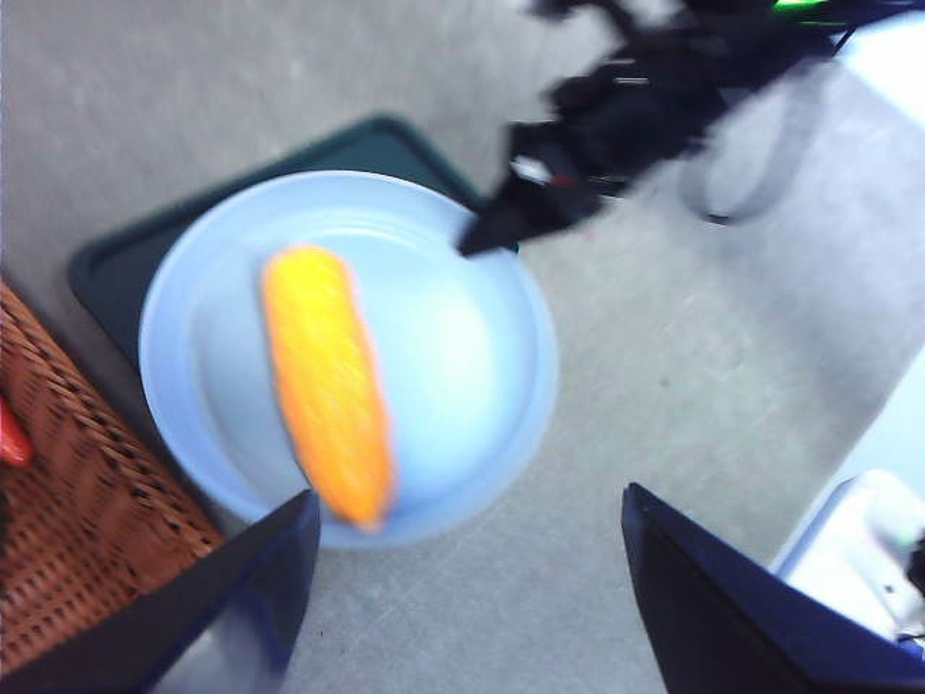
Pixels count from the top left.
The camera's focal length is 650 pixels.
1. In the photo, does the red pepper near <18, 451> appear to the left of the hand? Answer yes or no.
yes
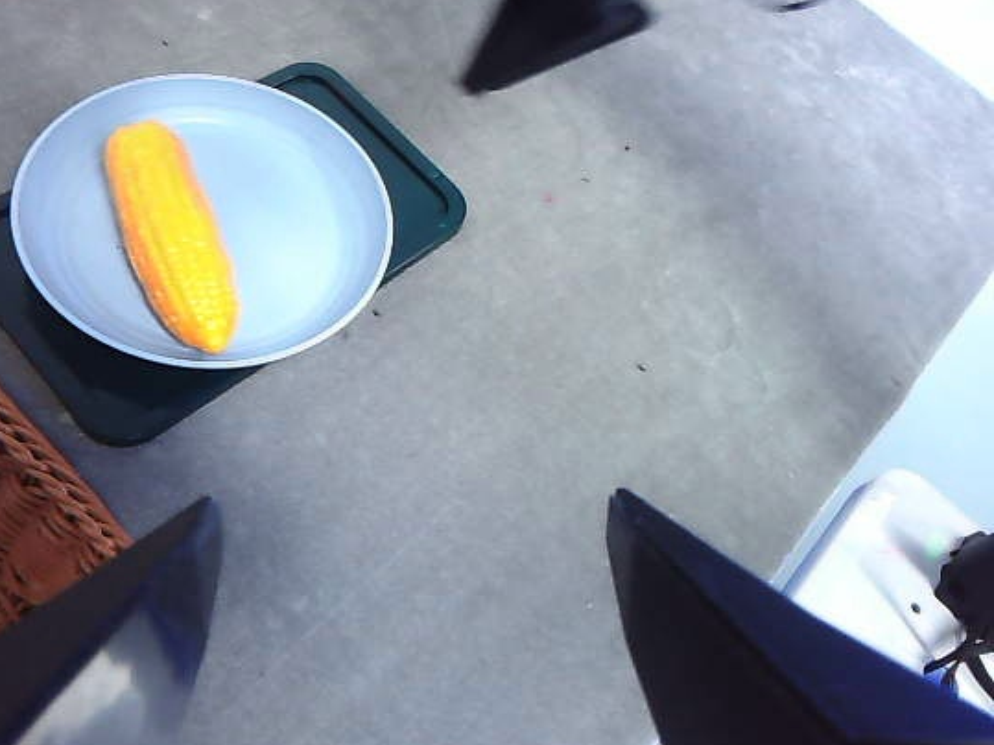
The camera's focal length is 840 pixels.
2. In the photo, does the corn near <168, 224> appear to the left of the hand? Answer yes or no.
yes
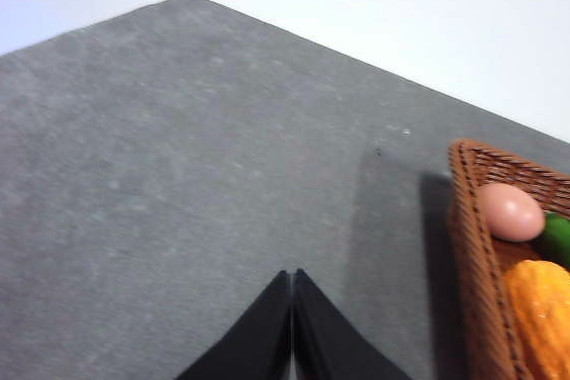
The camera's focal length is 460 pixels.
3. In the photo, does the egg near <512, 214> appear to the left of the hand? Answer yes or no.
no
